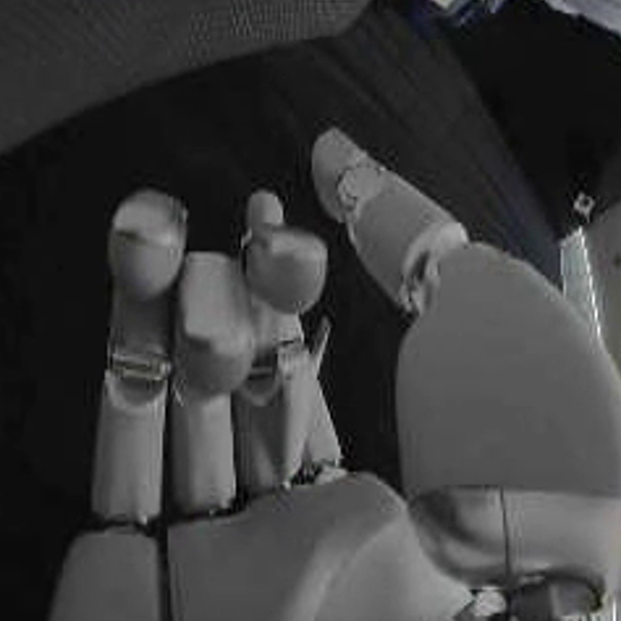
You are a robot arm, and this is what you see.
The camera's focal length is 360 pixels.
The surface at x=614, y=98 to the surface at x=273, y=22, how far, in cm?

277.2cm

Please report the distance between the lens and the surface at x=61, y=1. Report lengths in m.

0.170m

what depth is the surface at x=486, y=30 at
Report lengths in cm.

197.8cm

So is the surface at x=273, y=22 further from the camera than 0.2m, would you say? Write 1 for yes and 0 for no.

1

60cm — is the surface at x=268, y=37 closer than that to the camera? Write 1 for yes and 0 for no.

1

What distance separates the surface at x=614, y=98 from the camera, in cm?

177.4cm

